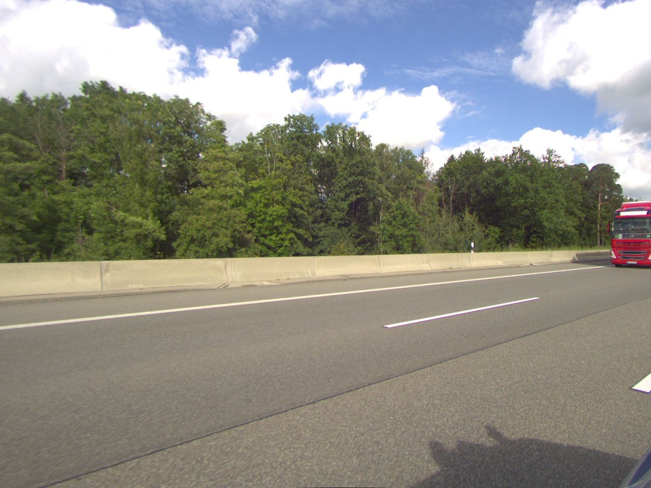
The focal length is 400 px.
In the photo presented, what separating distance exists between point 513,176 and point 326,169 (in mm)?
31260

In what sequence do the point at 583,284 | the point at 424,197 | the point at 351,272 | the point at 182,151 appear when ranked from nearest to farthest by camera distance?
the point at 583,284
the point at 351,272
the point at 182,151
the point at 424,197

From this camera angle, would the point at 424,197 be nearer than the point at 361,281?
No

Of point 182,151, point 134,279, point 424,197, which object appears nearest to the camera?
point 134,279

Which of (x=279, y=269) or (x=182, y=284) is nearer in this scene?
(x=182, y=284)

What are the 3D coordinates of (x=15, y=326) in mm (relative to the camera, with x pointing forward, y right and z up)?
(7014, -5152, -1320)

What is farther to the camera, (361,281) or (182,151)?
(182,151)

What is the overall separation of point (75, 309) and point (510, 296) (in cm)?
1038

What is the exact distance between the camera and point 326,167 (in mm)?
69378

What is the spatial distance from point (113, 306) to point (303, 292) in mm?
4632

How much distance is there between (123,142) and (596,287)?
40949 mm

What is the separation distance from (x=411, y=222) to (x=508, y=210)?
22409mm

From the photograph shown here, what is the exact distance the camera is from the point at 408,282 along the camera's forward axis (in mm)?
14144

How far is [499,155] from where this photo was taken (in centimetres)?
6374

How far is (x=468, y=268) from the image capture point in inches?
799

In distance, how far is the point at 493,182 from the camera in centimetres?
6377

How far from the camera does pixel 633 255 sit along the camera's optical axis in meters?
23.4

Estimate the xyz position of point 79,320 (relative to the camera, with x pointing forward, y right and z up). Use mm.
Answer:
(7516, -4406, -1321)

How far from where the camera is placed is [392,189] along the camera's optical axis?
70.4 meters

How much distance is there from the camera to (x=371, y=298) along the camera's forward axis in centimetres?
1020

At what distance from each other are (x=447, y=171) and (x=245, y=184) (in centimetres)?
4309

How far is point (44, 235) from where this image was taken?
3775cm

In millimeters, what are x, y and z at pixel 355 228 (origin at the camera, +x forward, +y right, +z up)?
(68058, 5143, 2501)
